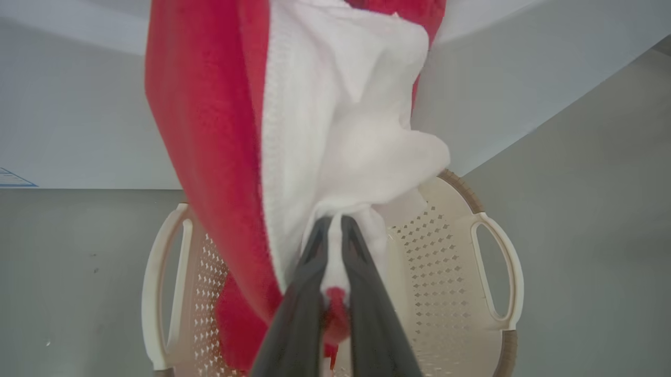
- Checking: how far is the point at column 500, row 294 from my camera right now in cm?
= 42
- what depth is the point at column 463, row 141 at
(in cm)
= 24
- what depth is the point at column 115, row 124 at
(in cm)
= 26
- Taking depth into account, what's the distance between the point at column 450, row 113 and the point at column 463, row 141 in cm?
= 4
